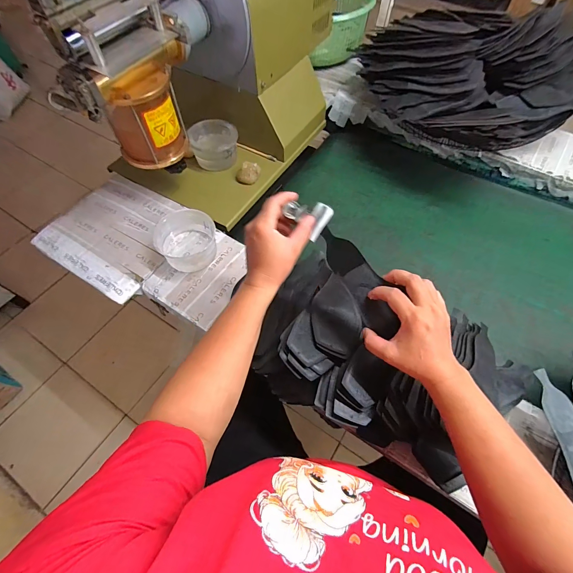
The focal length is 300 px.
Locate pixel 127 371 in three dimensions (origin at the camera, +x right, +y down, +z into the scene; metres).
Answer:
(-0.701, 0.378, 1.337)

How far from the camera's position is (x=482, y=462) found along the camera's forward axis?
0.967ft

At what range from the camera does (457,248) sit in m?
0.70

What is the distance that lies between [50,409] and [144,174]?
1.13 metres

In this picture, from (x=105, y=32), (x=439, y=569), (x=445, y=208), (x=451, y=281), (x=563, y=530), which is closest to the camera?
(x=439, y=569)

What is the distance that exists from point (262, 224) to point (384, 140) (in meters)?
0.71

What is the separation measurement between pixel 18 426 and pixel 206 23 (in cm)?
149.6

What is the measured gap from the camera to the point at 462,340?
0.48m

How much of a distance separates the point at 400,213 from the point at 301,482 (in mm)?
659

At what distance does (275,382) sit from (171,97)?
550 millimetres

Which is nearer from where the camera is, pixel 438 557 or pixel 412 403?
pixel 438 557

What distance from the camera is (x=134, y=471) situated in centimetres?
26.7

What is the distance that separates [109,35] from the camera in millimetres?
480

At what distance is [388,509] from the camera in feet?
0.82

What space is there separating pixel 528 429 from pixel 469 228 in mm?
455

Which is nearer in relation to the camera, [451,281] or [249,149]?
[451,281]

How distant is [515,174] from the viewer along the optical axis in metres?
0.80

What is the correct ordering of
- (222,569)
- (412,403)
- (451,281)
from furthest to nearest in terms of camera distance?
(451,281), (412,403), (222,569)

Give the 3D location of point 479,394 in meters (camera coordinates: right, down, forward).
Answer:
(0.214, 0.120, 0.323)

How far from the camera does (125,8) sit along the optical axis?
0.48m

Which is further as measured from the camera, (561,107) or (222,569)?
(561,107)

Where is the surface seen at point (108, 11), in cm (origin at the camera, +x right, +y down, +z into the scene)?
(-25.6, -39.5, 46.9)

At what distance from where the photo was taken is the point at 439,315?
0.35 m
